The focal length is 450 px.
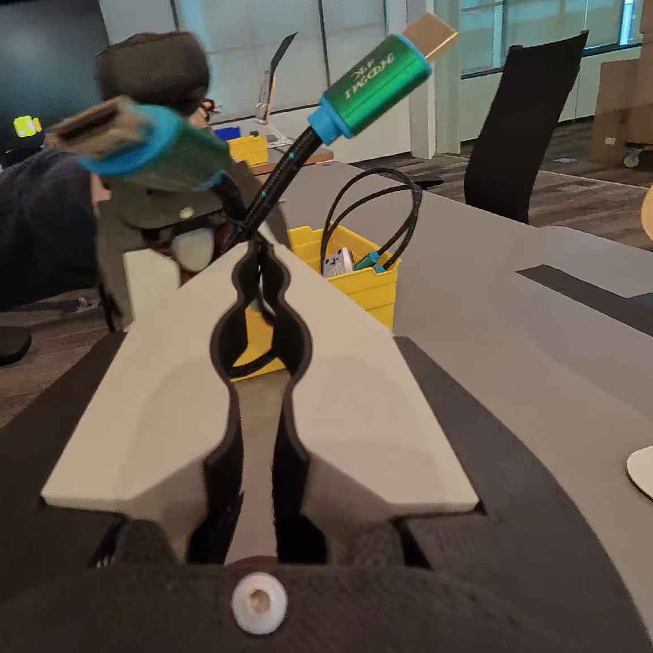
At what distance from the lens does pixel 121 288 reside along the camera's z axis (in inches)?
8.75

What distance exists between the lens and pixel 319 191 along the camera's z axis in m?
1.402

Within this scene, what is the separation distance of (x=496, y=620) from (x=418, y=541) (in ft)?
0.039

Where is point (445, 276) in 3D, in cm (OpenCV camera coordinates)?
(16.7, -8.0, 71.5)

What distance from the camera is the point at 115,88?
15.5 centimetres

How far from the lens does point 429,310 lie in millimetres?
620

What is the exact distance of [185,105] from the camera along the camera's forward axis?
0.581 feet

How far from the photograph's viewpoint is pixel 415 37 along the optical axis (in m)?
0.132

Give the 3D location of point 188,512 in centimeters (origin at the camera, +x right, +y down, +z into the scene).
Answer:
(-2.2, 2.8, 7.0)

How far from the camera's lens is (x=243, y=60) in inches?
180.23

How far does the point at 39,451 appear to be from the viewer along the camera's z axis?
0.065 m

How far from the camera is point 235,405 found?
3.10 inches

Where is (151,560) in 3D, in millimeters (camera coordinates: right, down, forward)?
(-22, 29, 56)
